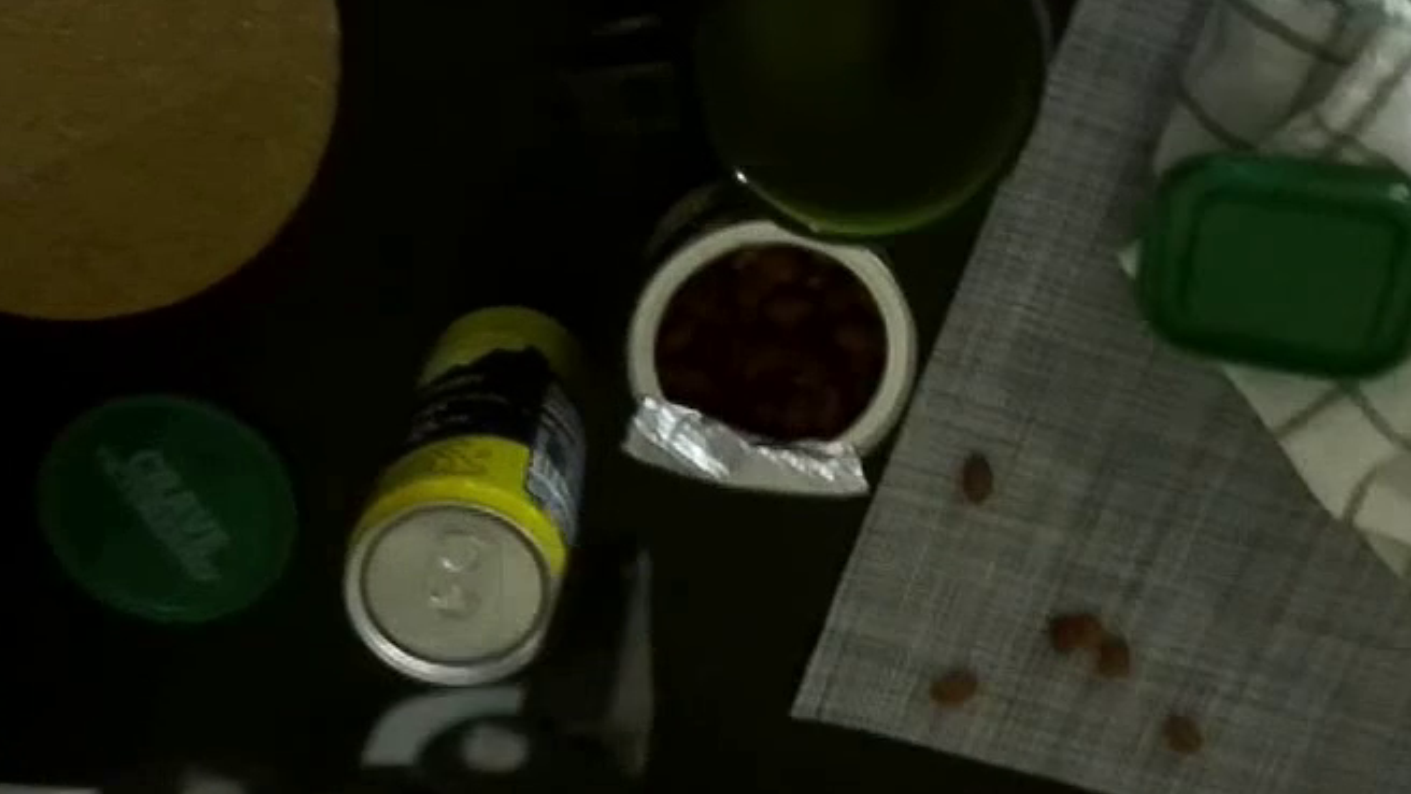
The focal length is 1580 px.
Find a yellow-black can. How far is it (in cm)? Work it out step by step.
Location: (465, 528)
Endpoints: (392, 463), (575, 532)
Apparent size = sqrt((575 - 392)^2 + (532 - 463)^2) = 196 px
Real size: about 5.0 cm
Distance from the camera = focal length * real size / apparent size = 1580 * 5.0 / 196 = 40.3 cm
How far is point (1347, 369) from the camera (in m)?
0.50
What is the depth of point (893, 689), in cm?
59.7
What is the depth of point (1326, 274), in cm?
48.1
